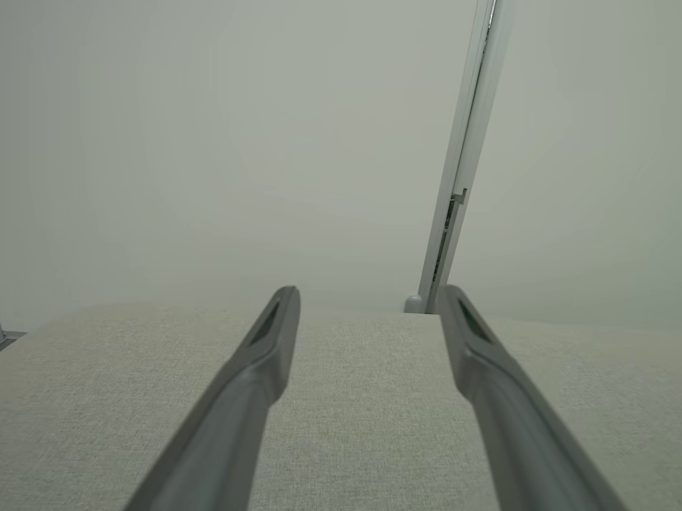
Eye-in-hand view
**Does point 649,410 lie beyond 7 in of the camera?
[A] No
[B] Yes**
[B]

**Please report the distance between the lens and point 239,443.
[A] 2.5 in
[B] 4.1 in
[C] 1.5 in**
[A]

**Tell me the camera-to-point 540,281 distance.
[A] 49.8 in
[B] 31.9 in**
[B]

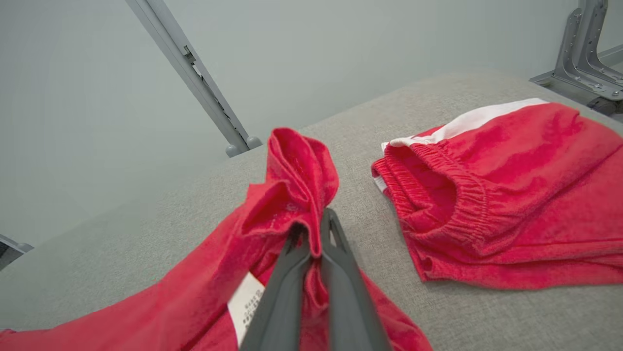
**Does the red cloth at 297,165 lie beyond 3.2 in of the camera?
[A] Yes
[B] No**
[A]

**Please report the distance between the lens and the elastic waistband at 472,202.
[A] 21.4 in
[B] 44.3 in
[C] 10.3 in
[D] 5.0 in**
[D]

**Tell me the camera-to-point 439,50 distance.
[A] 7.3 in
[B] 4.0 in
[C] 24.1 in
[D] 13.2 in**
[C]

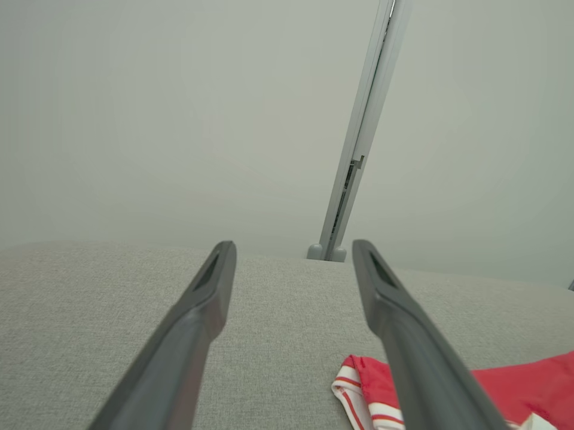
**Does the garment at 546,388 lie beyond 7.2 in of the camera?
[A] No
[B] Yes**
[B]

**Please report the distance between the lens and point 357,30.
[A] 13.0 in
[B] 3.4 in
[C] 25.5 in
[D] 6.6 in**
[C]

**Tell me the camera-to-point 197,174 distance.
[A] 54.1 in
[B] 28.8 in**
[B]

